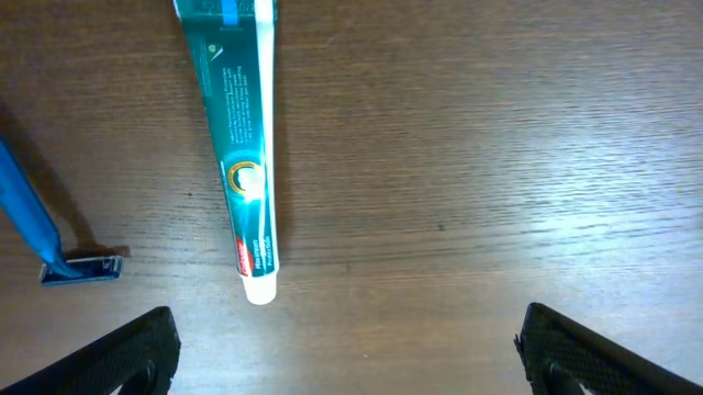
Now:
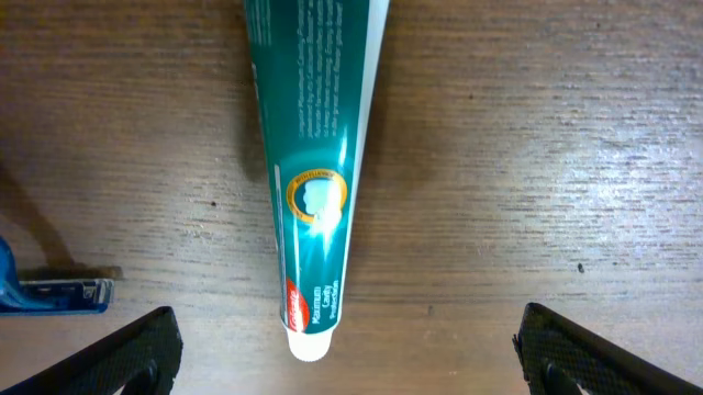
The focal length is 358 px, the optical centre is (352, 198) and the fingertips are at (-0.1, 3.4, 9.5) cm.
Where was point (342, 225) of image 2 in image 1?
[265, 196]
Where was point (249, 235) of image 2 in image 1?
[215, 215]
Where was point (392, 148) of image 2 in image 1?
[295, 150]
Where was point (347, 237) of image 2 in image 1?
[271, 205]
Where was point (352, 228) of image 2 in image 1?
[274, 201]
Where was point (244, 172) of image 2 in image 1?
[208, 171]
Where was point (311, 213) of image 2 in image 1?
[244, 188]
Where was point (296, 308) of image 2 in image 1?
[244, 257]
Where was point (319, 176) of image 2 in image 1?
[246, 165]
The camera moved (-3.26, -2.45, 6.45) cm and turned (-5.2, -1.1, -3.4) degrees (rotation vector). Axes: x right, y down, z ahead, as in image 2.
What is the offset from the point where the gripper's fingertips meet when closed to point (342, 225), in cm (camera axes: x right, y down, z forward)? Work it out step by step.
Match in image 1: (265, 196)
Lens distortion: small
Corrected for the turn = (265, 196) rotated by (5.2, 1.1, 3.4) degrees = (273, 159)
Parallax in x = 273 − 342 = -69 px
Pixels from centre = 273 − 352 = -79 px
Depth = (focal length × move right − pixels from centre × move ahead) / parallax = (358 × (-3.26) − (-79) × 6.45) / (-69) = (-1167.08 − (-509.55)) / (-69) = -657.53 / (-69) = 9.5 cm
Right of the camera = (x − centre x) × depth / focal length = (342 − 352) × 9.5 / 358 = -0.3 cm
Down from the camera = (y − centre y) × depth / focal length = (225 − 198) × 9.5 / 358 = 0.7 cm
Offset = (right, down, depth) − fingertips = (-0.3, 0.7, 9.5) − (-0.1, 3.4, 9.5) = (-0.2, -2.7, 0.0) cm
Between the fingers? no
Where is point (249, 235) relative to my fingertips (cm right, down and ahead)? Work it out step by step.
Match in image 1: (215, 215)
Lens distortion: small
Corrected for the turn = (215, 215) rotated by (5.2, 1.1, 3.4) degrees = (223, 175)
Parallax in y = 175 − 235 = -60 px
Pixels from centre = 175 − 198 = -23 px
Depth = (focal length × move down − pixels from centre × move ahead) / parallax = (358 × (-2.45) − (-23) × 6.45) / (-60) = (-877.1 − (-148.35)) / (-60) = -728.75 / (-60) = 12.1 cm
Right of the camera = (x − centre x) × depth / focal length = (249 − 352) × 12.1 / 358 = -3.5 cm
Down from the camera = (y − centre y) × depth / focal length = (235 − 198) × 12.1 / 358 = 1.3 cm
Offset = (right, down, depth) − fingertips = (-3.5, 1.3, 12.1) − (-0.1, 3.4, 9.5) = (-3.4, -2.1, 2.6) cm
Between the fingers? no
